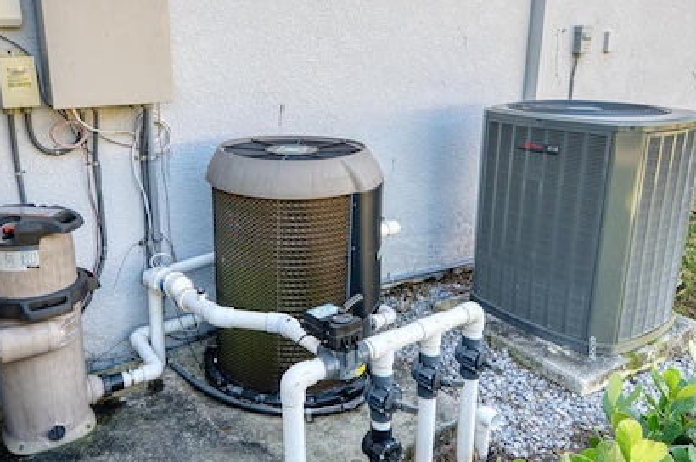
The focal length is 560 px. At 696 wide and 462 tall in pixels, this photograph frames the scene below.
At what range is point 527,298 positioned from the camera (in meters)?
2.86

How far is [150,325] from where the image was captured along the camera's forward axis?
2.39 metres

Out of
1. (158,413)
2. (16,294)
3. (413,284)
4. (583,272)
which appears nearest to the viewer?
(16,294)

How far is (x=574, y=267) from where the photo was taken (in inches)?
104

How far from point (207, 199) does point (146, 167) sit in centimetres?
34

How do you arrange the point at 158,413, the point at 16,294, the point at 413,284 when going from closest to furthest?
the point at 16,294
the point at 158,413
the point at 413,284

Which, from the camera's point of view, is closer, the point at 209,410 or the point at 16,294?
the point at 16,294

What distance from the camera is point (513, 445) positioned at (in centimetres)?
228

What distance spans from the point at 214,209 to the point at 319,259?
49 cm

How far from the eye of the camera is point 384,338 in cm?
169

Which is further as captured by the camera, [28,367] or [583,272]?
[583,272]

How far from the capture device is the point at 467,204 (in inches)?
149

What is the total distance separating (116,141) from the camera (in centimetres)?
224

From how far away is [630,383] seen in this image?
9.12ft

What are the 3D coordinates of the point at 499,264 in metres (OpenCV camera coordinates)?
(0.76, 0.16, 2.94)

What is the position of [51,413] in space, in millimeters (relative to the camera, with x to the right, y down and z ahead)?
(-1041, 640, 1885)

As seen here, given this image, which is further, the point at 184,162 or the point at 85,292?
the point at 184,162

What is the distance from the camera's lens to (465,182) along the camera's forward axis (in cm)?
371

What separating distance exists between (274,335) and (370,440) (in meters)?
0.57

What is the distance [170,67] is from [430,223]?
1.98m

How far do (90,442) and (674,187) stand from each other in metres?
2.61

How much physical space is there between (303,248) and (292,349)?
1.36 feet

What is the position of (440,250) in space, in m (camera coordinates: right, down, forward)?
(0.59, 0.12, 3.72)
